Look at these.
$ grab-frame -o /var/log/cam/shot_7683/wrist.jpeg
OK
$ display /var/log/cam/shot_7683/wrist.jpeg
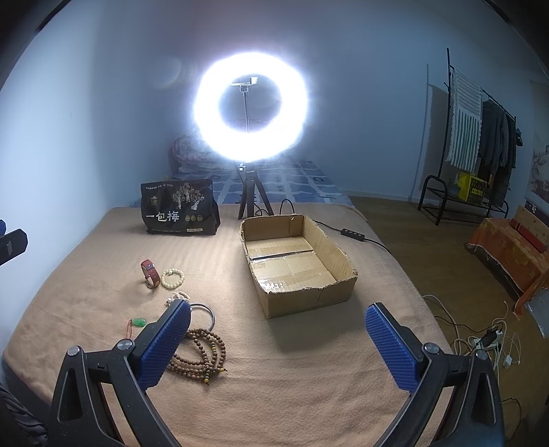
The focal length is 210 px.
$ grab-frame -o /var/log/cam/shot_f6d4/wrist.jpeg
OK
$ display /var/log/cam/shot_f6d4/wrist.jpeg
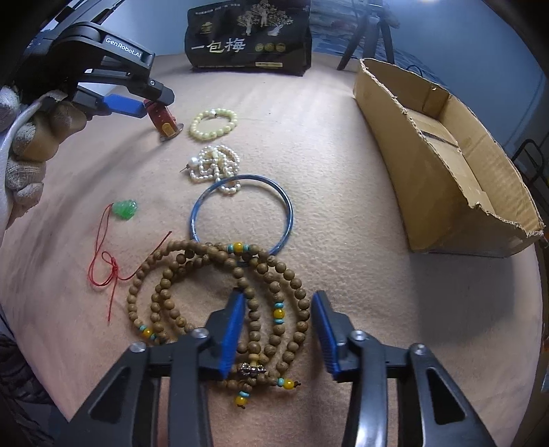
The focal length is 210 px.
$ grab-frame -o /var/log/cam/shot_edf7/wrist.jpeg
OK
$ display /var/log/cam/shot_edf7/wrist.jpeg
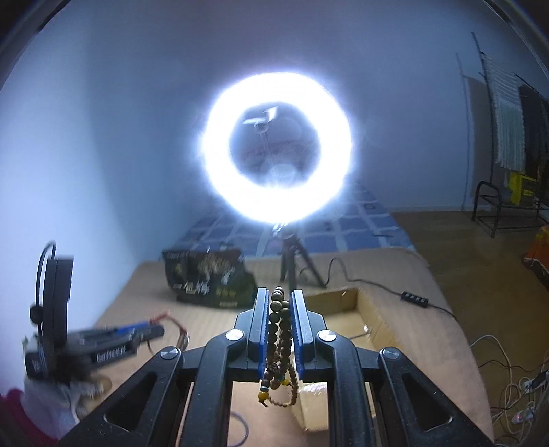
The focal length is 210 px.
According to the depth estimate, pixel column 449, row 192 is 143 cm from the camera.
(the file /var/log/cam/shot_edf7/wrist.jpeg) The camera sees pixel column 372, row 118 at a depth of 130 cm.
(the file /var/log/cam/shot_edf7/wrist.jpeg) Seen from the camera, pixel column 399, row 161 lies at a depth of 142 cm.
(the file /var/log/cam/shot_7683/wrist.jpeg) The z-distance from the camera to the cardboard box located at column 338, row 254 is 41 cm.
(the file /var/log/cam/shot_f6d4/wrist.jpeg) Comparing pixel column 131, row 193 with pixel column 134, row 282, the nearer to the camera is pixel column 134, row 282.
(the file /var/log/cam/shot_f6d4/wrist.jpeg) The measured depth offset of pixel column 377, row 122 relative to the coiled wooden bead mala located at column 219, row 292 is 4 cm.
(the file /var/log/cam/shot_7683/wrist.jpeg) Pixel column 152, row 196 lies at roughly 53 cm from the camera.
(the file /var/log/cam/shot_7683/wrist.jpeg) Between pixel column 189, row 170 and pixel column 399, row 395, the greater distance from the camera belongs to pixel column 189, row 170.
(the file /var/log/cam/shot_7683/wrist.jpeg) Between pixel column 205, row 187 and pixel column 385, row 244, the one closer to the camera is pixel column 205, row 187.
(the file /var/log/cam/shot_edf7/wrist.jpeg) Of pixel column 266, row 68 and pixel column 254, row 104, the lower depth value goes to pixel column 254, row 104.
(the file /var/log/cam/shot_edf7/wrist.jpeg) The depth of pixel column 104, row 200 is 54 cm.
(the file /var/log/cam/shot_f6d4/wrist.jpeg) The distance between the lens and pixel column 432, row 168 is 9 cm.
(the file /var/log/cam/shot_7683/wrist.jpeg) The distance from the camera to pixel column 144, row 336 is 7 cm.
